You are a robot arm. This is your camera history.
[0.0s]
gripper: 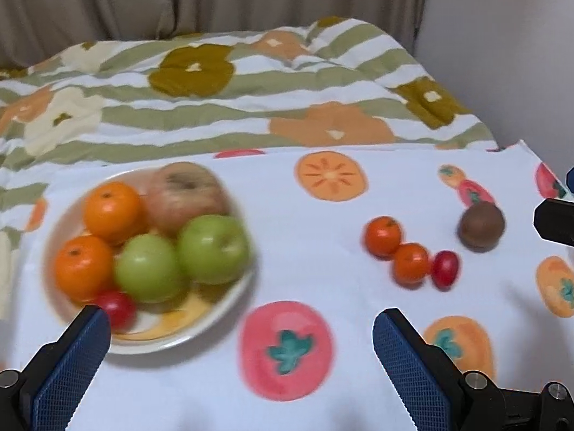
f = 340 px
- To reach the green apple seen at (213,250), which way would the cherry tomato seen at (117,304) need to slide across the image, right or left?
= right
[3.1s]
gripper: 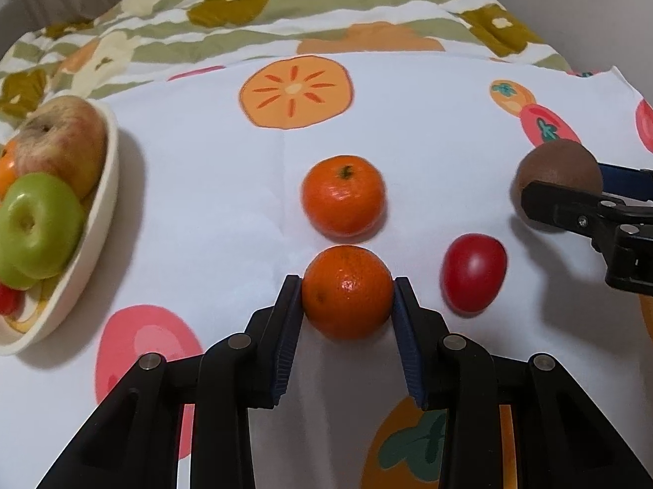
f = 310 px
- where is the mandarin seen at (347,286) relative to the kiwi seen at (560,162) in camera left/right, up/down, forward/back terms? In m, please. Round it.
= left: 0.11, down: 0.05, back: 0.03
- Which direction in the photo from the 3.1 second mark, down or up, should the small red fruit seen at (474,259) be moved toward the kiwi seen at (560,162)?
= up
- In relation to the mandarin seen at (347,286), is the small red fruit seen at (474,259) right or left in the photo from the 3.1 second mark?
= right
